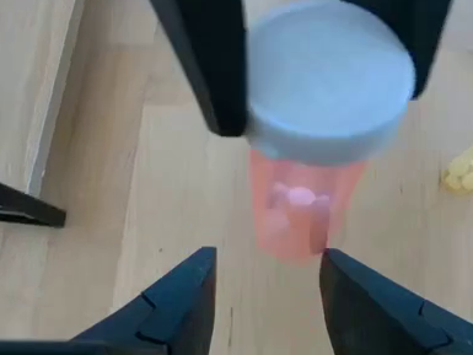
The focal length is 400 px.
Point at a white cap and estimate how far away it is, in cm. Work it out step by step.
Position in the image: (331, 65)
Opposite edges: (249, 81), (414, 83)
Size in the image = √((414 − 249)² + (83 − 81)²) = 165 px
Real size ≈ 2.5 cm
Depth = focal length × real size ÷ size in the image = 400 × 2.5 ÷ 165 = 6.1 cm
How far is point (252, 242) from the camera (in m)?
0.25
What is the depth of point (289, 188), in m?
0.08
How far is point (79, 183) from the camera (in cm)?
26.7
